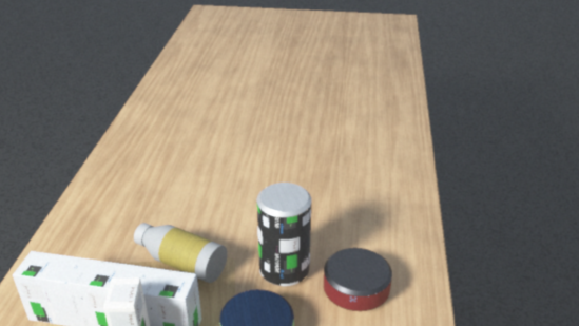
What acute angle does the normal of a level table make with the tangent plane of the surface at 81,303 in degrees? 0
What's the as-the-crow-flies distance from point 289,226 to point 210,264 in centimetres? 12
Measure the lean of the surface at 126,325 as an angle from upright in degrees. 0
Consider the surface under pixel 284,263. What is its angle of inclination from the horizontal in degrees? 90
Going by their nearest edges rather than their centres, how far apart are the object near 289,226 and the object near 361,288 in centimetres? 2
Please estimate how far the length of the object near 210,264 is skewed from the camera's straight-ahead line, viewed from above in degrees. 61
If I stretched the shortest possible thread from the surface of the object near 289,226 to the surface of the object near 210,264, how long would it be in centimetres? 4
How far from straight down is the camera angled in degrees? 56
